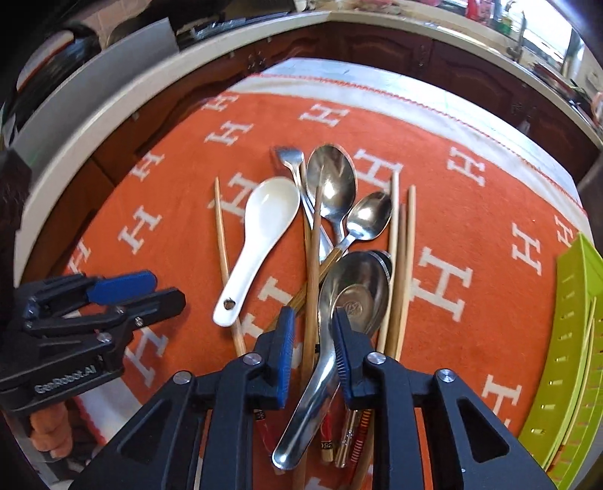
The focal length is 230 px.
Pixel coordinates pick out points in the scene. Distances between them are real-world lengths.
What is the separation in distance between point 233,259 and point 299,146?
0.132 metres

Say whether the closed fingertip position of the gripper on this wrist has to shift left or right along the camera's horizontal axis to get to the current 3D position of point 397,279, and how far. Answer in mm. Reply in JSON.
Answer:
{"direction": "right", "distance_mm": 56}

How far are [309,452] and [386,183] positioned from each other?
21.3 centimetres

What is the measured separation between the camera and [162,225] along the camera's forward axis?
0.183 metres

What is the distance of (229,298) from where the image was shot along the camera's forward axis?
4.82 inches

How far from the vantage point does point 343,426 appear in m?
0.111

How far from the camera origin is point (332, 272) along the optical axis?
14.1 cm

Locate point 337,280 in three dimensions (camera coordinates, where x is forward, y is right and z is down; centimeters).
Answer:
(13.9, 1.6, 1.4)

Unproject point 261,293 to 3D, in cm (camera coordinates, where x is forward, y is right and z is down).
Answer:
(15.2, -3.3, 2.4)

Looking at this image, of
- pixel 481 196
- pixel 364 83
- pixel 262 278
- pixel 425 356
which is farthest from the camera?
pixel 364 83

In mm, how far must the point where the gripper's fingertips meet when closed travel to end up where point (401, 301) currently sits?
59

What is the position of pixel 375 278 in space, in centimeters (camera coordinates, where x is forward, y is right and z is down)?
(13.7, 4.0, 1.3)

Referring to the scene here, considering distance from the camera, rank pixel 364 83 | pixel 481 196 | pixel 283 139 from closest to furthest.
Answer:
pixel 481 196 → pixel 283 139 → pixel 364 83

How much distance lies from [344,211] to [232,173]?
0.377 feet

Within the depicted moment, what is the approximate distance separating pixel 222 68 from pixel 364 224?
447mm

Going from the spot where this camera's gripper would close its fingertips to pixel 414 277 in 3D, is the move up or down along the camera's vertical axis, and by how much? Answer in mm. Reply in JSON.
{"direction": "up", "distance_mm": 22}

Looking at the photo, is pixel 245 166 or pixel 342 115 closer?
pixel 245 166

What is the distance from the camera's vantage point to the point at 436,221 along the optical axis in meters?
0.169

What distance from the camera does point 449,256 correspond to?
0.155 metres

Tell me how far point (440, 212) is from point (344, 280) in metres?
0.109

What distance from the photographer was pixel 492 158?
0.206 metres

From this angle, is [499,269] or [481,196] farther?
[481,196]

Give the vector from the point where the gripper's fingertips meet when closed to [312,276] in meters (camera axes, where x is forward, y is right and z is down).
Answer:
(0.010, 0.000, -0.025)

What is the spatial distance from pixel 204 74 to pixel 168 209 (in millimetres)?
322

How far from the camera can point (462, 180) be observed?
189mm

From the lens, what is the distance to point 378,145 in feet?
0.689

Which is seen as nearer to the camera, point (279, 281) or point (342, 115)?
point (279, 281)
